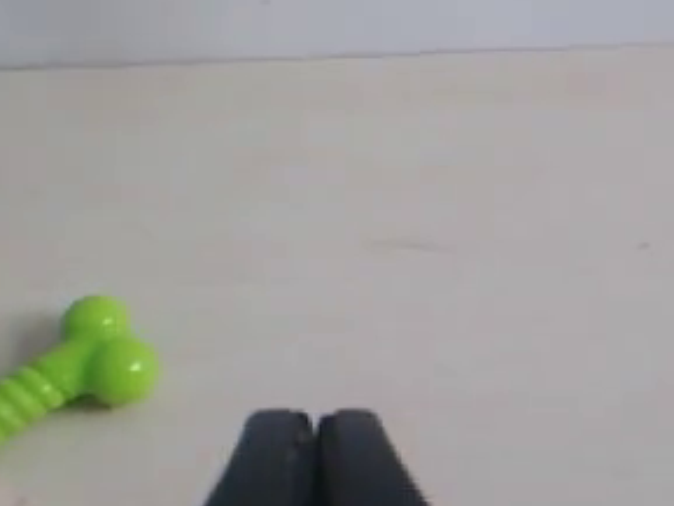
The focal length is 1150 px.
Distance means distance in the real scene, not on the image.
> what is distance between pixel <409, 66> and pixel <427, 395>
0.228 metres
> What's the distance to pixel <409, 66> from the camera position?
0.688 metres
> Tell me the distance between the camera and pixel <215, 264>.
0.604 metres
> How far from pixel <180, 113> is pixel <12, 82>?
0.114 metres
> Say how much deeper pixel <155, 45> sits than pixel <427, 395>.
0.142 metres
> Any idea how far pixel <558, 166> is from pixel <155, 45>?
0.251 metres
> Along the viewing direction, how far away is pixel <180, 113>?
0.676 metres
